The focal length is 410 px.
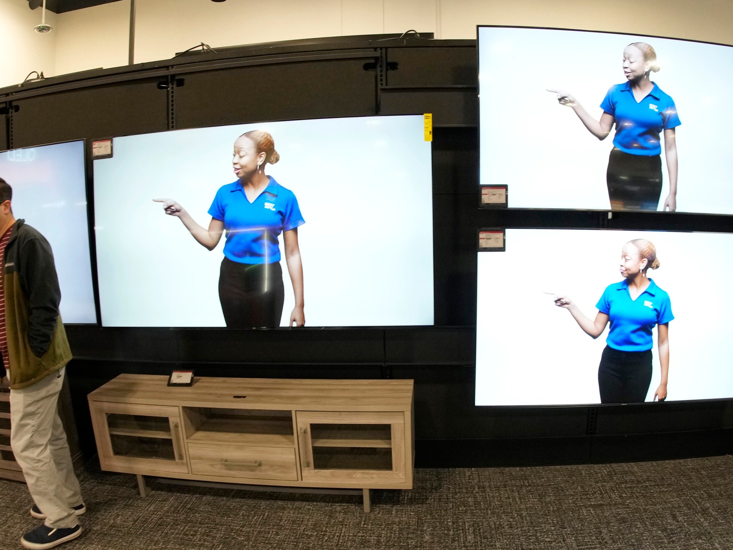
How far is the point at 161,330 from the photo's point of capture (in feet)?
7.71

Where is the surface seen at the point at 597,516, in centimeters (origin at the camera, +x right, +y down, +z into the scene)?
(108, 115, 206)

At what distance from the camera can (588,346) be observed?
2.22 meters

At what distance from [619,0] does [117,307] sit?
5251 mm

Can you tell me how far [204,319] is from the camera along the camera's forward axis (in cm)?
217

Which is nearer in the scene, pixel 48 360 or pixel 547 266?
pixel 48 360

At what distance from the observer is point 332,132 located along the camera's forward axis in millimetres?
2057

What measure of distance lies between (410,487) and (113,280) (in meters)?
1.94

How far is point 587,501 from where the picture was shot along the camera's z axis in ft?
7.09

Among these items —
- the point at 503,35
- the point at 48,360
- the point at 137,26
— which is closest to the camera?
the point at 48,360

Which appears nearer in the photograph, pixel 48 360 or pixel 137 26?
pixel 48 360

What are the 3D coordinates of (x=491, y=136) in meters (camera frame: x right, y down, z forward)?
(0.59, -0.67, 2.05)

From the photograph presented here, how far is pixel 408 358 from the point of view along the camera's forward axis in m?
2.32

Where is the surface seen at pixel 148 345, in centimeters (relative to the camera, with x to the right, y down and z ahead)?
(-135, 43, 237)

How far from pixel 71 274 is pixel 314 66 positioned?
1858mm

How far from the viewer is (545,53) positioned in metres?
2.08

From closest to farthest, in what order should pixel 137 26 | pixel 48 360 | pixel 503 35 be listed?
1. pixel 48 360
2. pixel 503 35
3. pixel 137 26

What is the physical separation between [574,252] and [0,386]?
315 cm

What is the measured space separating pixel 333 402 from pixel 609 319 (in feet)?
4.80

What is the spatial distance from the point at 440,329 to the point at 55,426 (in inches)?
80.9

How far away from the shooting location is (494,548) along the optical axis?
1817 millimetres

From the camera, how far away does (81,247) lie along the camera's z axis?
221cm
